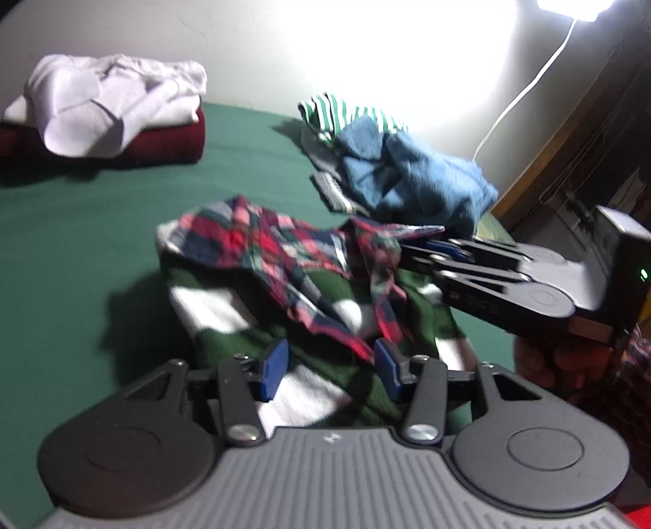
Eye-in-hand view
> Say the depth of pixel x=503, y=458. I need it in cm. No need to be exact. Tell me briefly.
5 cm from the camera.
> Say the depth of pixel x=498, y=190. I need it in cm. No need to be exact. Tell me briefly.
126 cm from the camera.
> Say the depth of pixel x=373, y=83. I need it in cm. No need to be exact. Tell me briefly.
58 cm from the camera.
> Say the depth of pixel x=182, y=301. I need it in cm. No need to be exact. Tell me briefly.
15 cm from the camera.
